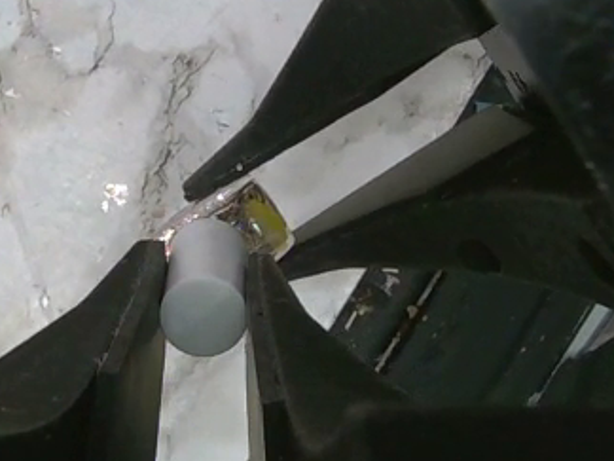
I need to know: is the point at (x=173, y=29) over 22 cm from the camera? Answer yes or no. yes
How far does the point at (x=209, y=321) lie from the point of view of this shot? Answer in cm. about 12.8 cm
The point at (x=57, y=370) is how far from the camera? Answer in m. about 0.087 m
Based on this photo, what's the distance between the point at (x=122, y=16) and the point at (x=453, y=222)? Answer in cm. about 23.0 cm
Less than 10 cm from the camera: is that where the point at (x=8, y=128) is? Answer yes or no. no
